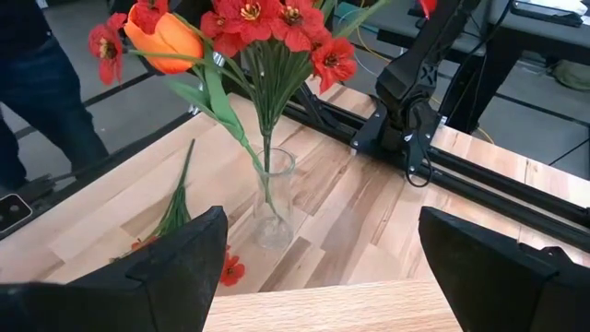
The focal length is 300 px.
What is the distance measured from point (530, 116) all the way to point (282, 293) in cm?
272.6

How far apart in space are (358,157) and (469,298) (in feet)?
1.570

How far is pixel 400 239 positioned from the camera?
1.434 ft

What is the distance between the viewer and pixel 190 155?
51.8 cm

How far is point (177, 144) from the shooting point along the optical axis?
0.535 metres

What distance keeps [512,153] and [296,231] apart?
476mm

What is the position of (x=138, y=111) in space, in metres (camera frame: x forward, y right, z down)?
(1.915, -1.046, -0.357)

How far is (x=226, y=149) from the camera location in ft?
1.759

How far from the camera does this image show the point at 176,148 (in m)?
0.529

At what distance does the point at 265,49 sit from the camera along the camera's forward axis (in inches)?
8.24

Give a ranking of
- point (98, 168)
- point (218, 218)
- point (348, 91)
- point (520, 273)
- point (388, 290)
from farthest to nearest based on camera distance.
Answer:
point (348, 91) > point (98, 168) > point (388, 290) > point (218, 218) > point (520, 273)

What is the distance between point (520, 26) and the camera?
2.386ft

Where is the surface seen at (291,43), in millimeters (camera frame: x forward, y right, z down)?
(178, -5, -73)

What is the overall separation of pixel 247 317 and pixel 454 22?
44.2cm

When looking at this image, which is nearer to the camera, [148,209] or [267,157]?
[267,157]

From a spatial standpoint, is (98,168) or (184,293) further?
(98,168)

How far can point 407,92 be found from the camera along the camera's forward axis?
44.5cm
